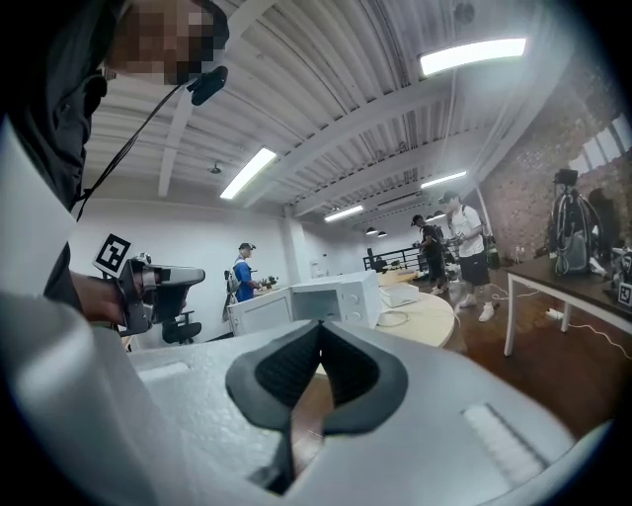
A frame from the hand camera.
**Would you say the spot at (390,168) is behind the spot at (235,150), depth-wise, from the camera's view?**
Yep.

**Work out which of the spot at (326,198) and the spot at (213,301) is closer to the camera.**
The spot at (213,301).

**Measure the spot at (189,258) to the spot at (326,198), straight line.**
3.21 m.

**Say the depth of the spot at (189,258).**
2.11 m.

